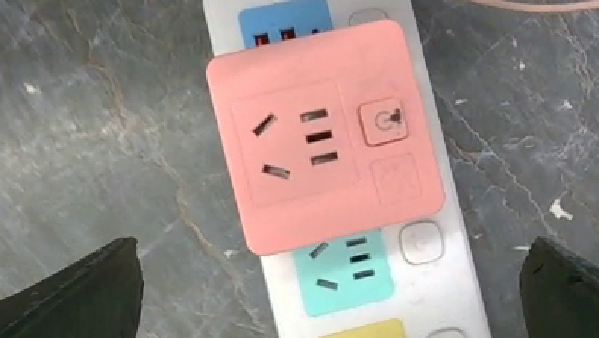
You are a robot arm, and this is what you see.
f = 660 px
How far into the scene is the point at x=572, y=134, counting from the camera in millimeters?
280 mm.

Please determine how far apart the point at x=354, y=47 and the point at x=105, y=188 are. In millimeters, please.
134 mm.

Report the point-to-point distance between the point at x=290, y=176 and the point at x=572, y=134. In millimeters, please.
155 mm.

What is the true 3D distance from the point at x=378, y=212 to the point at x=486, y=106 in millimeters?
117 mm.

How far back from the lens is the point at x=290, y=176 in millimeters?
187 mm.

Is the distance from the camera to the point at x=378, y=212 greater than the distance to the point at x=486, y=106? (yes/no)
No.

